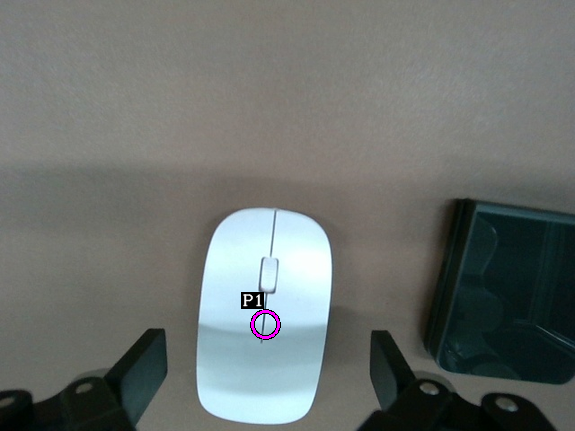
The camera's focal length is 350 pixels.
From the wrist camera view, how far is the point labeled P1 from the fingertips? roughly 1.9 centimetres
